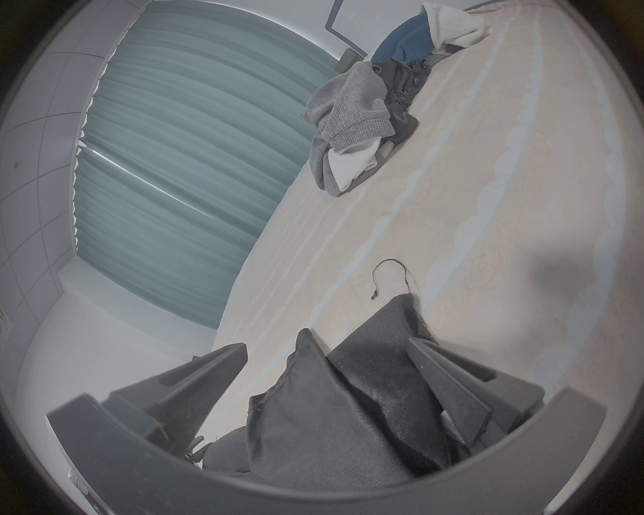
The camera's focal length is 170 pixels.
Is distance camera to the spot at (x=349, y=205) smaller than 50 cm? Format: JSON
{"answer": true}

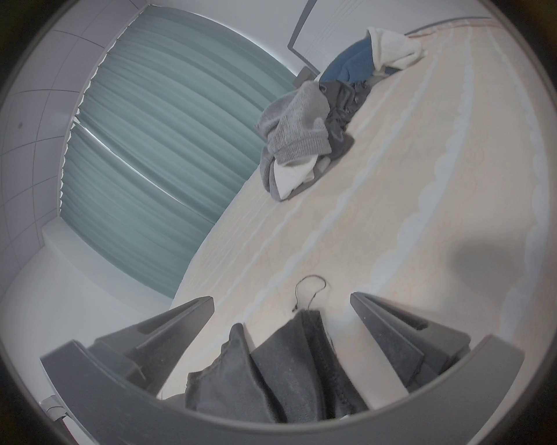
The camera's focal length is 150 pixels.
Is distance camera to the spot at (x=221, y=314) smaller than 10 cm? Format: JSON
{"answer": false}

